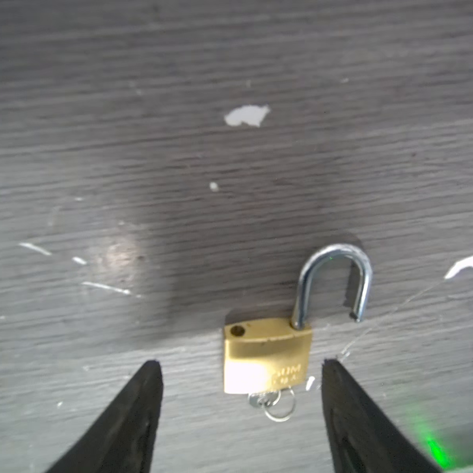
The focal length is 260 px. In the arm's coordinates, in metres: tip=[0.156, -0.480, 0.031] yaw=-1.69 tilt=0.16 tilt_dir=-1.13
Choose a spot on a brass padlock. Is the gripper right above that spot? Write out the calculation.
Brass padlock: pixel (267, 345)
Going straight down, the gripper lands at: (233, 359)
Offset right in the image ≈ 0.012 m
Offset up in the image ≈ 0.006 m
Image right, in the arm's axes = (cos(yaw), sin(yaw)) = (cos(-1.69), sin(-1.69)) = (-0.119, -0.993)
Image up, in the arm's axes = (-sin(yaw), cos(yaw)) = (0.993, -0.119)
Move = offset right * image right + offset up * image up = 0.012 * (-0.119, -0.993) + 0.006 * (0.993, -0.119) = (0.005, -0.013) m
Target = tip + move = (0.156, -0.480) + (0.005, -0.013) = (0.161, -0.493) m
Length of the move = sqrt(0.005^2 + (-0.013)^2) = 0.014 m
Lined up (within 0.02 m)? 0.014 < 0.02, so yes
